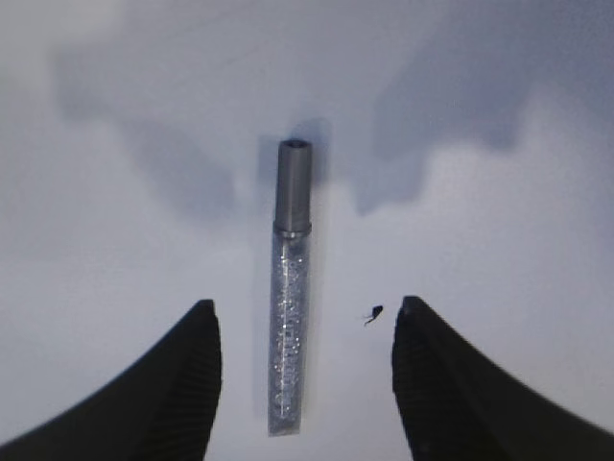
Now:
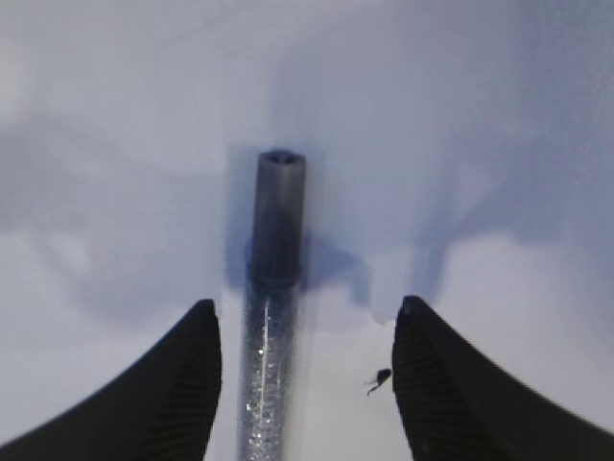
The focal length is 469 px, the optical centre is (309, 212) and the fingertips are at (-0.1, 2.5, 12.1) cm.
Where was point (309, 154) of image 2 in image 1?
[316, 139]
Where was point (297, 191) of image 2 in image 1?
[307, 167]
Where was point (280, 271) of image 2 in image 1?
[295, 227]
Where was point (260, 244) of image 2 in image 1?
[280, 205]
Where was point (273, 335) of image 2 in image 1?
[292, 272]
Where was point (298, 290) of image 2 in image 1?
[310, 240]
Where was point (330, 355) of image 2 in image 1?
[336, 294]
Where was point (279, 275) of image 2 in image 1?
[295, 230]
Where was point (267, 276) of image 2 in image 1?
[286, 230]
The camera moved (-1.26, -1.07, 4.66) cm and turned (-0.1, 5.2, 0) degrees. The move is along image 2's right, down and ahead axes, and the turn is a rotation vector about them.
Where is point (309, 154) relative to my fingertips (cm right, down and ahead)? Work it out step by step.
Same point in image 1: (316, 139)
Lens distortion: small
With the camera's turn undone = (316, 139) rotated by (0.1, -5.2, 0) degrees = (273, 138)
Disparity in x = 273 − 309 = -36 px
Pixels from centre = 273 − 309 = -36 px
Depth = (focal length × move right − pixels from centre × move ahead) ÷ disparity = (469 × (-1.26) − (-36) × 4.66) ÷ (-36) = (-590.94 − (-167.76)) ÷ (-36) = -423.18 ÷ (-36) = 11.8 cm
Right of the camera = (x − centre x) × depth ÷ focal length = (309 − 309) × 11.8 ÷ 469 = 0.0 cm
Down from the camera = (y − centre y) × depth ÷ focal length = (154 − 212) × 11.8 ÷ 469 = -1.5 cm
Offset = (right, down, depth) − fingertips = (0.0, -1.5, 11.8) − (-0.1, 2.5, 12.1) = (0.1, -4.0, -0.3) cm
Between the fingers? no
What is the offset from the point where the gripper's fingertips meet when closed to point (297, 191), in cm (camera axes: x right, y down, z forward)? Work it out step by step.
Same point in image 1: (307, 167)
Lens distortion: small
With the camera's turn undone = (307, 167) rotated by (0.1, -5.2, 0) degrees = (264, 166)
Disparity in x = 264 − 297 = -33 px
Pixels from centre = 264 − 309 = -45 px
Depth = (focal length × move right − pixels from centre × move ahead) ÷ disparity = (469 × (-1.26) − (-45) × 4.66) ÷ (-33) = (-590.94 − (-209.7)) ÷ (-33) = -381.24 ÷ (-33) = 11.6 cm
Right of the camera = (x − centre x) × depth ÷ focal length = (297 − 309) × 11.6 ÷ 469 = -0.3 cm
Down from the camera = (y − centre y) × depth ÷ focal length = (191 − 212) × 11.6 ÷ 469 = -0.5 cm
Offset = (right, down, depth) − fingertips = (-0.3, -0.5, 11.6) − (-0.1, 2.5, 12.1) = (-0.2, -3.0, -0.5) cm
Between the fingers? no
